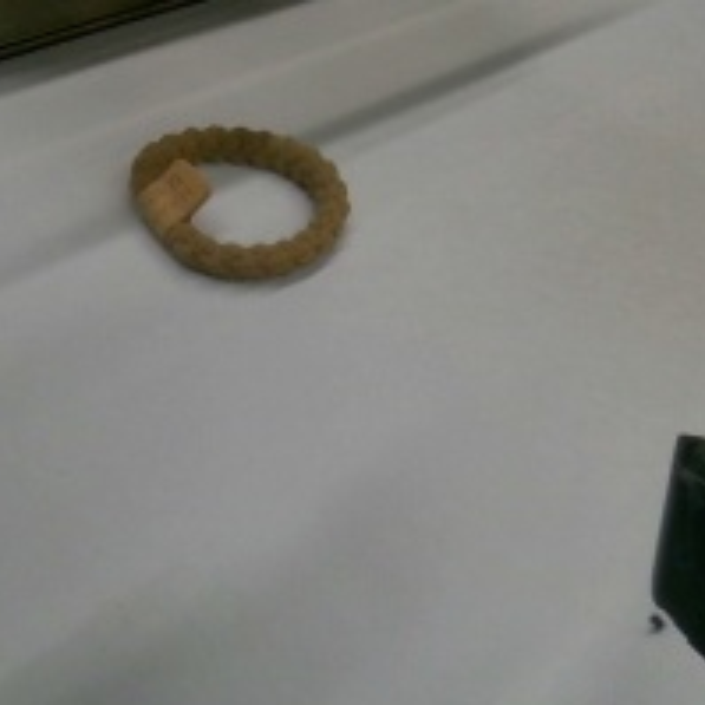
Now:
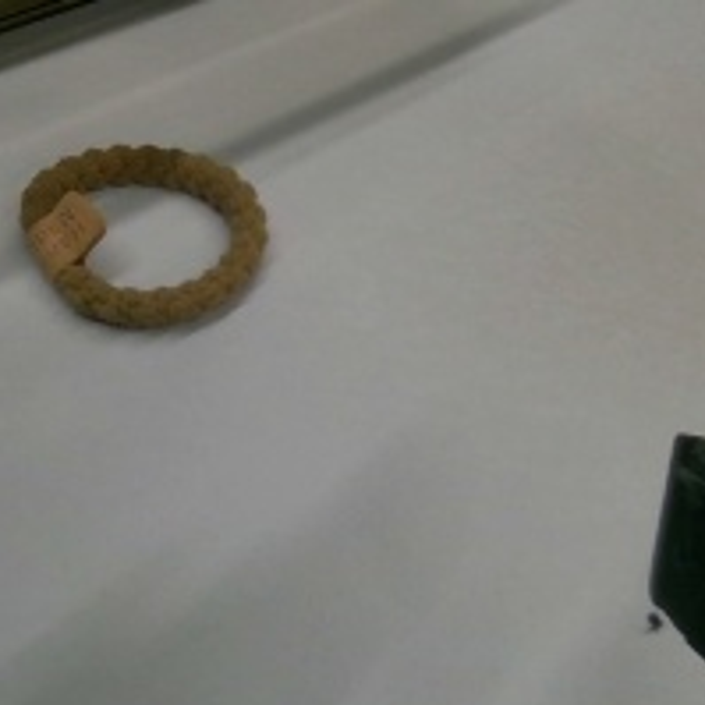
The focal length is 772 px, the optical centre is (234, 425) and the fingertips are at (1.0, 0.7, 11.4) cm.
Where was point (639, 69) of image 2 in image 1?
[671, 82]
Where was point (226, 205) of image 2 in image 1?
[311, 181]
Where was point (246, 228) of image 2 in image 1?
[331, 199]
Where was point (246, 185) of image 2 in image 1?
[329, 164]
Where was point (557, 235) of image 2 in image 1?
[601, 220]
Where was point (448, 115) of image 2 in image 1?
[503, 114]
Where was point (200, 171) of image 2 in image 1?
[288, 151]
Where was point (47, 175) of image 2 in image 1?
[154, 147]
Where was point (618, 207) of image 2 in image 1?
[654, 198]
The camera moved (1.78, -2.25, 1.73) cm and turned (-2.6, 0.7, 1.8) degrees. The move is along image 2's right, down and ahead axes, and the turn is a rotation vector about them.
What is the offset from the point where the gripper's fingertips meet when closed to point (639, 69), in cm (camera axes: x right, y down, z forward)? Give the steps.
In image 1: (671, 82)
Lens distortion: small
With the camera's turn undone = (671, 82) rotated by (2.6, -0.7, -1.8) degrees = (656, 28)
Shift in y = 28 - 69 = -41 px
Pixels from centre = 28 - 425 = -397 px
Depth = (focal length * move down - pixels from centre * move ahead) / shift = (772 * (-2.25) - (-397) * 1.73) / (-41) = (-1737 - (-686.81)) / (-41) = -1050.19 / (-41) = 25.6 cm
Right of the camera ≈ 13.6 cm
Down from the camera ≈ -12.0 cm
Offset = (right, down, depth) - fingertips = (13.6, -12.0, 25.6) - (1.0, 0.7, 11.4) = (12.6, -12.7, 14.2) cm
Between the fingers? no
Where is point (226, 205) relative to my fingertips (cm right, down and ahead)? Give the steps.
In image 1: (311, 181)
Lens distortion: small
With the camera's turn undone = (311, 181) rotated by (2.6, -0.7, -1.8) degrees = (294, 140)
Shift in x = 294 - 226 = 68 px
Pixels from centre = 294 - 234 = 60 px
Depth = (focal length * move right - pixels from centre * move ahead) / shift = (772 * 1.78 - 60 * 1.73) / 68 = (1374.16 - 103.8) / 68 = 1270.36 / 68 = 18.7 cm
Right of the camera = (x - centre x) * depth / focal length = (226 - 234) * 18.7 / 772 = -0.2 cm
Down from the camera = (y - centre y) * depth / focal length = (205 - 425) * 18.7 / 772 = -5.3 cm
Offset = (right, down, depth) - fingertips = (-0.2, -5.3, 18.7) - (1.0, 0.7, 11.4) = (-1.2, -6.0, 7.3) cm
Between the fingers? no
